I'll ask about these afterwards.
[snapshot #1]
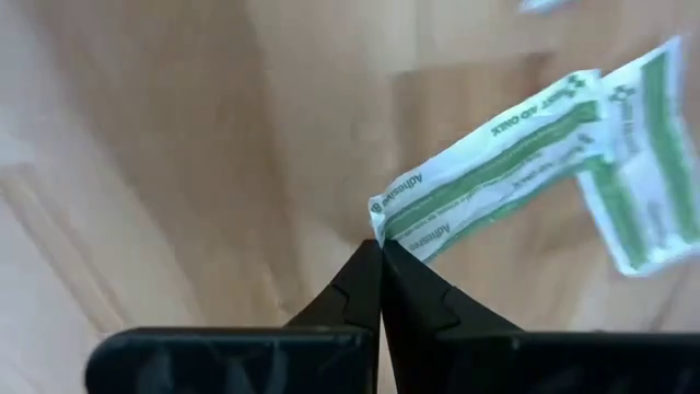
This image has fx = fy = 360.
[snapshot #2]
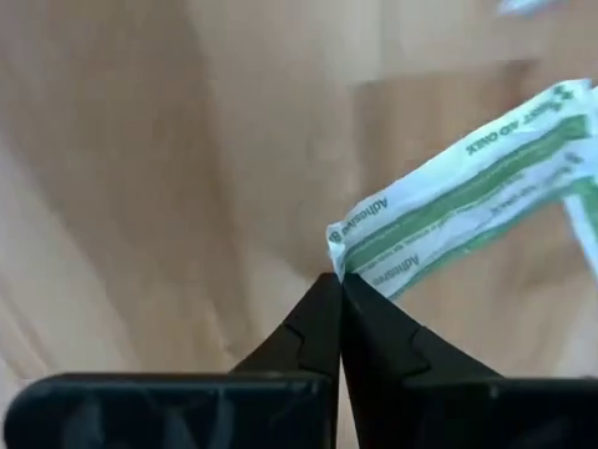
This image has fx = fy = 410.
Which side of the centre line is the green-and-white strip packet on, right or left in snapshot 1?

right

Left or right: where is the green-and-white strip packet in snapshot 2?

right

